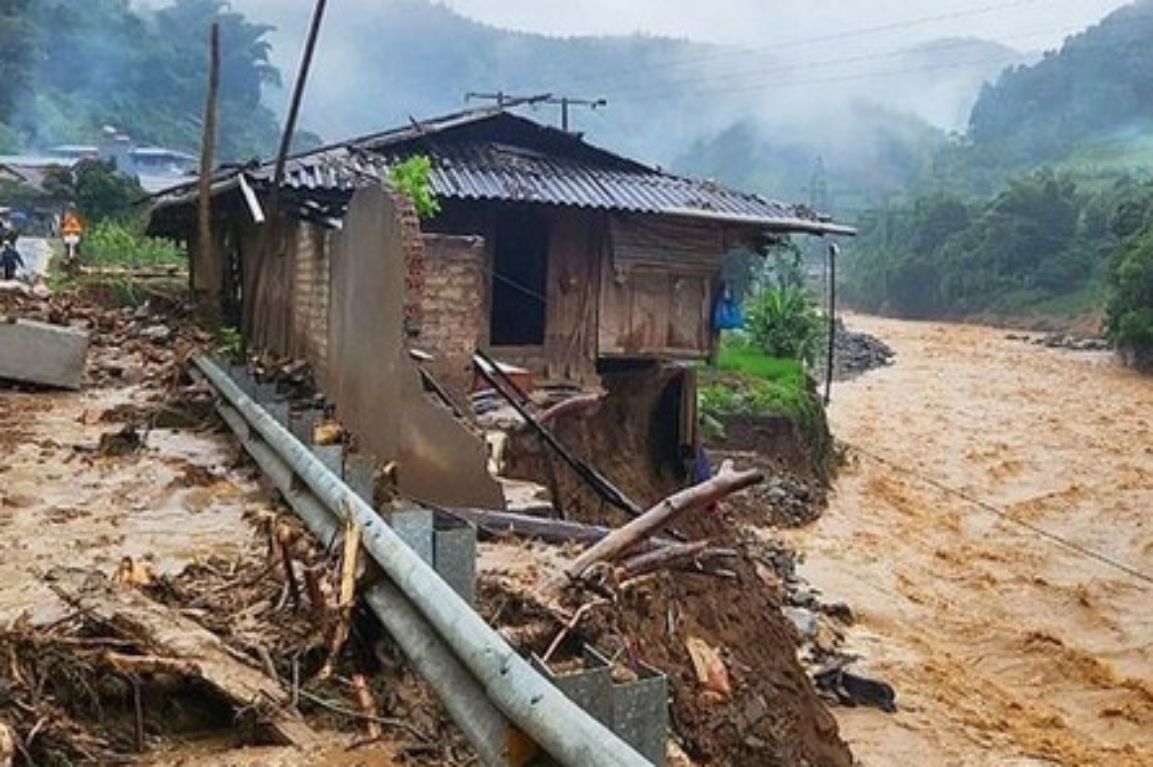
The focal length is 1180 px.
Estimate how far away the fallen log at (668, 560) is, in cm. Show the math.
Opposite edges: (619, 567), (707, 548)
True size ≈ 38.2 cm
Size in pixels = √((707 - 619)² + (567 - 548)²) = 90 px
Distance = focal length × true size / size in pixels = 1180 × 38.2 / 90 = 500.8 cm
